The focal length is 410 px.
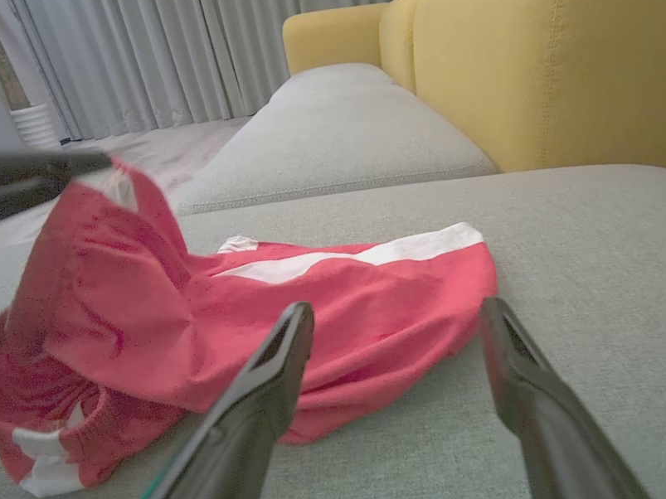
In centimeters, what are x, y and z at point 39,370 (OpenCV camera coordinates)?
(-13.6, 5.7, 20.4)

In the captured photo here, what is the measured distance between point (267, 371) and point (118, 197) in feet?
0.564

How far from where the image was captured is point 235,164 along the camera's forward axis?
77.0 cm

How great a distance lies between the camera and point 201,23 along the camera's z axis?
3491 mm

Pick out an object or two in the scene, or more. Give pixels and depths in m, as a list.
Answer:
- yellow backrest (564, 50): 0.533 m

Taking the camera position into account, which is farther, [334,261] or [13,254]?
[13,254]

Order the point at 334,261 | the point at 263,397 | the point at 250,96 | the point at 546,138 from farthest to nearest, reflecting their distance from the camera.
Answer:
the point at 250,96 → the point at 546,138 → the point at 334,261 → the point at 263,397

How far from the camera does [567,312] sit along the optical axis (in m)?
0.234

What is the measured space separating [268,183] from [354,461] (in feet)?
1.834

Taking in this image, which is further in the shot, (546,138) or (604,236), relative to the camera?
(546,138)

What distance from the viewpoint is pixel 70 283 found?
200 millimetres

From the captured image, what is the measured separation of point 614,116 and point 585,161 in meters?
0.071

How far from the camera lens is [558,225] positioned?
0.327m

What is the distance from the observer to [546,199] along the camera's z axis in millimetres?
380

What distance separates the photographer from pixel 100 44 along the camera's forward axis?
11.688 ft

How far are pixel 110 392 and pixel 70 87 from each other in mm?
4266

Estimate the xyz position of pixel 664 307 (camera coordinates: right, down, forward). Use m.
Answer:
(0.203, 0.035, 0.222)

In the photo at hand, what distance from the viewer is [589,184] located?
0.404m
